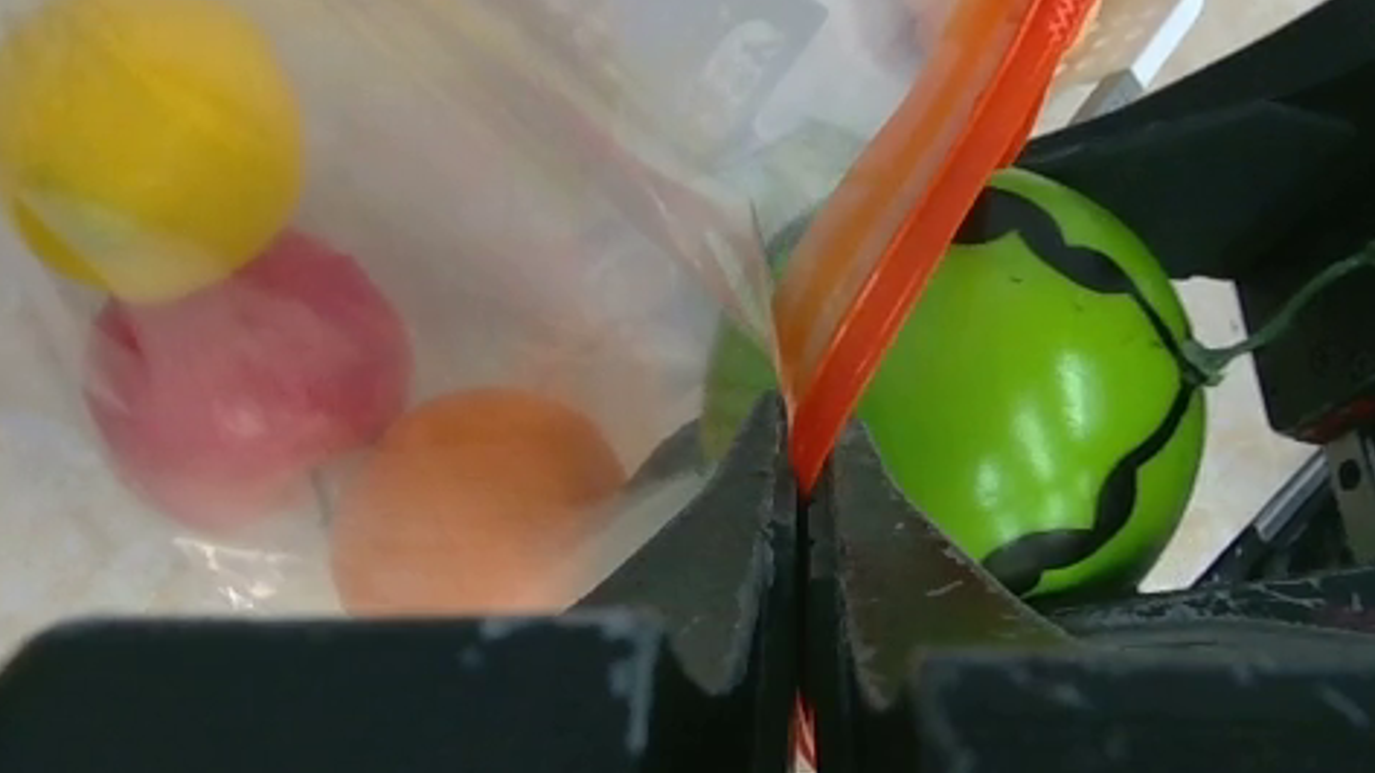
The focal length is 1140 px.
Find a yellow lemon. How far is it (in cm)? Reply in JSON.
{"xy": [138, 126], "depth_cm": 33.4}
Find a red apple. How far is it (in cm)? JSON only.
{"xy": [228, 387], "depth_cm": 33.1}
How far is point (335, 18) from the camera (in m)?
0.37
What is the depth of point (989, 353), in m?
0.16
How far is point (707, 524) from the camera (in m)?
0.10
